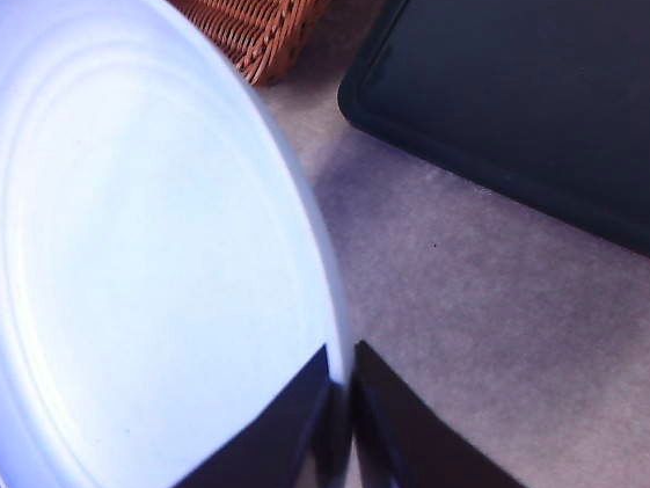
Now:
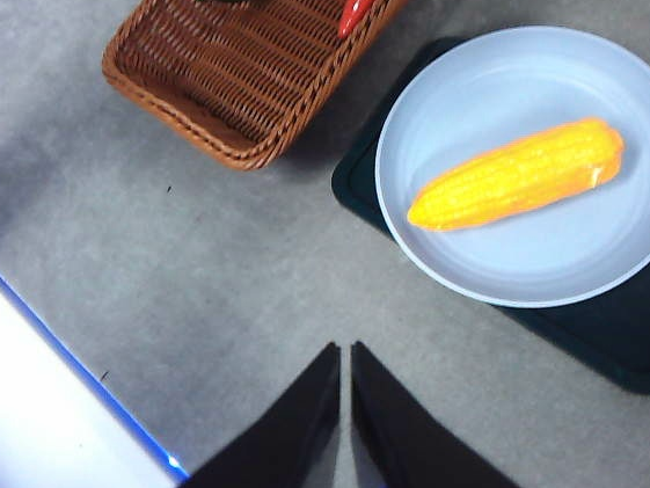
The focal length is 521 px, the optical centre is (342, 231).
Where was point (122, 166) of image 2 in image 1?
hidden
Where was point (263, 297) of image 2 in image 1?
hidden
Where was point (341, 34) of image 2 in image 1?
out of view
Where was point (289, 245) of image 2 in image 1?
hidden
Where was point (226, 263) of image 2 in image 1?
hidden
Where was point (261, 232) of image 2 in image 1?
hidden
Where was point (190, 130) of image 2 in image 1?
hidden
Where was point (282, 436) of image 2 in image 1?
on the gripper
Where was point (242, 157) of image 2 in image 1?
hidden
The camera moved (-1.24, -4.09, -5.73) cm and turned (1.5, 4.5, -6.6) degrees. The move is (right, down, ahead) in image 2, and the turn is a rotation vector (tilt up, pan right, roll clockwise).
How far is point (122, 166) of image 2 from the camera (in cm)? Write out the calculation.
In image 1: hidden, so can't triangulate
Depth ≈ 46.9 cm
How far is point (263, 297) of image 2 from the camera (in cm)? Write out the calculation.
In image 1: hidden, so can't triangulate
Depth ≈ 39.6 cm
